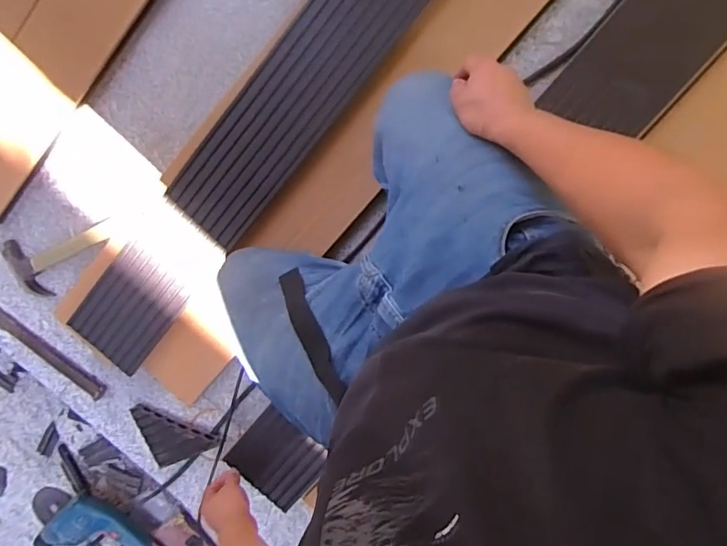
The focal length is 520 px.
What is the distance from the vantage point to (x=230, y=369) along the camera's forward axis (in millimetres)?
962

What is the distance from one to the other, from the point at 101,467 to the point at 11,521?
292 millimetres

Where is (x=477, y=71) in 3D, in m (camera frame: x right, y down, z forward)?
(0.134, -0.238, 0.629)

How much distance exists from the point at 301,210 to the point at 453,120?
0.350m

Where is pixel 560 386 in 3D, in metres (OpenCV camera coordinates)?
(0.103, 0.059, 0.275)

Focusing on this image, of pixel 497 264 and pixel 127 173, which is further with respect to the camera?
pixel 127 173

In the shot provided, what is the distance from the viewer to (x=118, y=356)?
0.940 metres

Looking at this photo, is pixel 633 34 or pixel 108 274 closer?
pixel 633 34

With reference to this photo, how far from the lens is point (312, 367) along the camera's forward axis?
25.11 inches

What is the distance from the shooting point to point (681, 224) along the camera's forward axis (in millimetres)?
371

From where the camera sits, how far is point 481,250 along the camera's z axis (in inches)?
22.39

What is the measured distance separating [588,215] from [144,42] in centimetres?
80.0

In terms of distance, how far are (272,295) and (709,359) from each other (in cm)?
55.8

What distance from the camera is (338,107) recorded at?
87.4 cm

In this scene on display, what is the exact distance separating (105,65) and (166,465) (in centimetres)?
74.1

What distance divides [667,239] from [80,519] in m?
1.137

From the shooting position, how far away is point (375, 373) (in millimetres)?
477

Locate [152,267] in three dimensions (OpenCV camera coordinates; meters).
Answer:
(-0.373, -0.009, 0.915)

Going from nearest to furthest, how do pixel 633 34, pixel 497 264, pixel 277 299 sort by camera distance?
1. pixel 497 264
2. pixel 277 299
3. pixel 633 34

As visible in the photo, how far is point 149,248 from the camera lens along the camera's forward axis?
0.914 metres

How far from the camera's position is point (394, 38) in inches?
33.32

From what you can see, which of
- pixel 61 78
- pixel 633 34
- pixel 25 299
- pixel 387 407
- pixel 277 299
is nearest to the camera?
pixel 387 407

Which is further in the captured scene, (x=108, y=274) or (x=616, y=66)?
(x=108, y=274)
